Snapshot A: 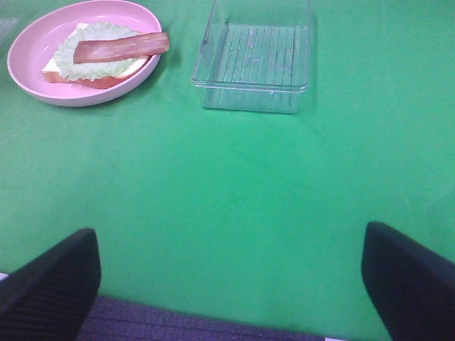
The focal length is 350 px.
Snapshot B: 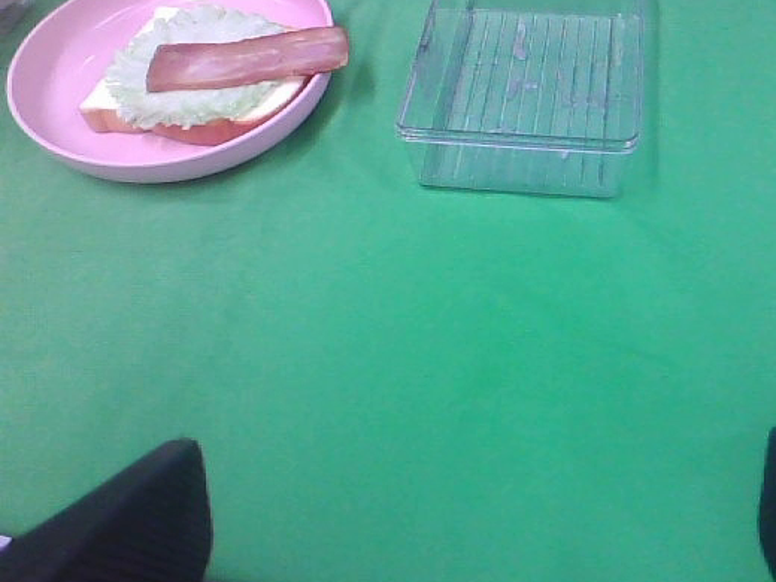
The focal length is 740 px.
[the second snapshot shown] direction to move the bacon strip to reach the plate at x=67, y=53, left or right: left
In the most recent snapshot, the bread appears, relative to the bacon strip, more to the left.
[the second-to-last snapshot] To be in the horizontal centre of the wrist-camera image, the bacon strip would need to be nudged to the right.
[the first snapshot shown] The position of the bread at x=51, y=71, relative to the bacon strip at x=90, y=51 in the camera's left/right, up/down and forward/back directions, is 5 cm left, 2 cm down and 1 cm forward.
